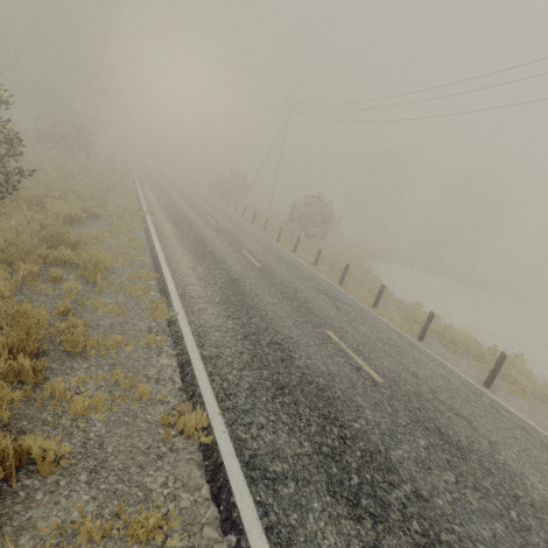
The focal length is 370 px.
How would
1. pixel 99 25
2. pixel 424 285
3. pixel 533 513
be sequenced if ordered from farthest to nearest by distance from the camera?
pixel 99 25 → pixel 424 285 → pixel 533 513

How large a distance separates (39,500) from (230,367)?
3.23 meters

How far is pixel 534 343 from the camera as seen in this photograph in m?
21.1

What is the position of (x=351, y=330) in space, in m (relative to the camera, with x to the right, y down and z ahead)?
(2.05, 1.53, 9.83)

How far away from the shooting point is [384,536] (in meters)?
3.64

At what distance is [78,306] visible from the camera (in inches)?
269

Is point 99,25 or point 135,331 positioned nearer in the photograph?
point 135,331

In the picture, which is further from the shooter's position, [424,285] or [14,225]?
[424,285]

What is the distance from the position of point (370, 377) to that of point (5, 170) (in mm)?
12024

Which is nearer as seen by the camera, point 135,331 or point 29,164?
point 135,331

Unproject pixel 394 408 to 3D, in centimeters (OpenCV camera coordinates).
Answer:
(207, 233, 630)

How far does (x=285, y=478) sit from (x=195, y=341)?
3184 mm

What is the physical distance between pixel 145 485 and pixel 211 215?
20.9m

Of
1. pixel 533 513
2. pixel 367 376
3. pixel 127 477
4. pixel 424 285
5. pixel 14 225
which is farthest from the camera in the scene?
pixel 424 285

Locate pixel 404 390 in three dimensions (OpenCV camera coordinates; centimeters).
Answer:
(253, 229, 719)

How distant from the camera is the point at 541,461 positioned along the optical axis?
6.27m

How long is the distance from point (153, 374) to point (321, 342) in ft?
13.1

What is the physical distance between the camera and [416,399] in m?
6.96

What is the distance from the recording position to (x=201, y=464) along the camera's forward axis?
13.3 feet

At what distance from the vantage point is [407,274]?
33.2 m

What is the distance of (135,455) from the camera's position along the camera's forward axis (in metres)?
3.92

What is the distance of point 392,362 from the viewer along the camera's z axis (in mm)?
8522
